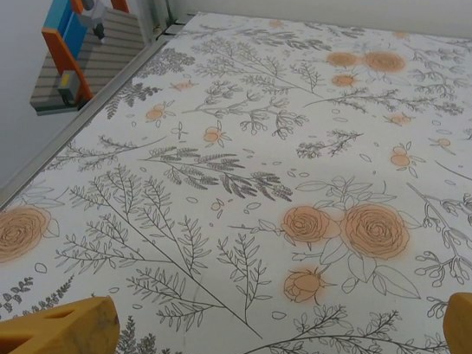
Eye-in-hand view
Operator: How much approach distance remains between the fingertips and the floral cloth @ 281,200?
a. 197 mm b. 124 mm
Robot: b
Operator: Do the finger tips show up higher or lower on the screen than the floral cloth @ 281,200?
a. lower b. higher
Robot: a
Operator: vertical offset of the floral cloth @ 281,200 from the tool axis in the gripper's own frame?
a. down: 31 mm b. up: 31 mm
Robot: a
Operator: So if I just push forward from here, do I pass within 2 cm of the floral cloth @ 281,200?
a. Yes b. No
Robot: b
